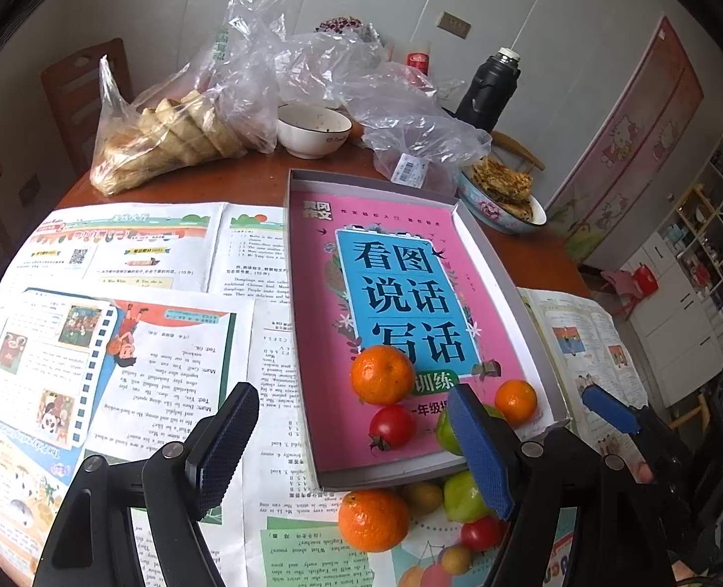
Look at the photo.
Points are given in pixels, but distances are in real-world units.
How far is it from the spot at (152, 222) over to the spot at (607, 289)?
Answer:
305.7 cm
Please verify whether the lens is less than 50 cm from the spot at (577, 398). Write 1 for yes and 0 for no.
Answer:
1
If you measured from the camera, would the spot at (155, 396) or the spot at (318, 180) be closer?
Answer:
the spot at (155, 396)
What's the distance to the spot at (607, 289) from the camera position?
Answer:
211.1 cm
Tell me the distance from the camera to the spot at (152, 222).
Answer:
25.7 cm
From the camera, how far is the spot at (562, 205)?
Answer:
153.3 cm
What depth would a depth sensor at the camera report for the spot at (208, 60)?
Answer:
24.7 cm
